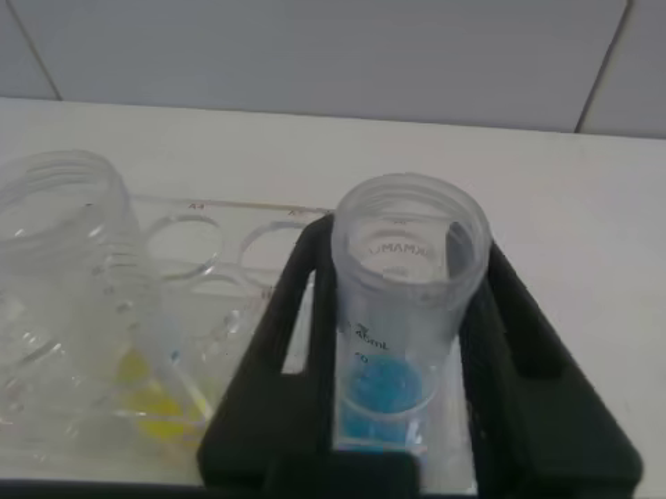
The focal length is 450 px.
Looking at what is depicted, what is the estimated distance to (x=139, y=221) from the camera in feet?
0.892

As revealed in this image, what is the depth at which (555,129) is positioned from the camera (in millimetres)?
319

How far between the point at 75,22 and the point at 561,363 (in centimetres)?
37.0

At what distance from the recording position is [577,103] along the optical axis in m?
0.302

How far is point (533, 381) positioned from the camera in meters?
0.073

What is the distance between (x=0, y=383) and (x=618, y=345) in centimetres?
27.3

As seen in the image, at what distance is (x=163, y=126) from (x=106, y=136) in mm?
40

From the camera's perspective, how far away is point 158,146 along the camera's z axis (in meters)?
0.326

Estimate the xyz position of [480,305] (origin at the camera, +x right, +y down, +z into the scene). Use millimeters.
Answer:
(31, 12, 92)

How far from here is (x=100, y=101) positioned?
362 millimetres

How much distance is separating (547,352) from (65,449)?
18.6cm

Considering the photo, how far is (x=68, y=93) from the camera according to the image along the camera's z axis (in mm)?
361

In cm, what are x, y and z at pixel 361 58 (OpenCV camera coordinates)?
(2.0, -12.9, 30.5)

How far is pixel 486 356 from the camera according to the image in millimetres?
82

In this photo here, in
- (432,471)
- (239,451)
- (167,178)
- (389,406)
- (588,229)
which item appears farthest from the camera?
(167,178)

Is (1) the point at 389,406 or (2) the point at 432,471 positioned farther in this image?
(2) the point at 432,471

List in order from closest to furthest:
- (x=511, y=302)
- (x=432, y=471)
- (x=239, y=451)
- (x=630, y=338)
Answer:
(x=239, y=451), (x=511, y=302), (x=432, y=471), (x=630, y=338)

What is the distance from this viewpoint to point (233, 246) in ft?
0.830

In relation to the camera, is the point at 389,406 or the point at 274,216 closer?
the point at 389,406

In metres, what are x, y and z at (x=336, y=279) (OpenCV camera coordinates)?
(0.001, 0.007, 0.103)

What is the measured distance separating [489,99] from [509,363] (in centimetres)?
27.6

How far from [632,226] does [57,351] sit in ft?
0.998

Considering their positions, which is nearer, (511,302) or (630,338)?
(511,302)
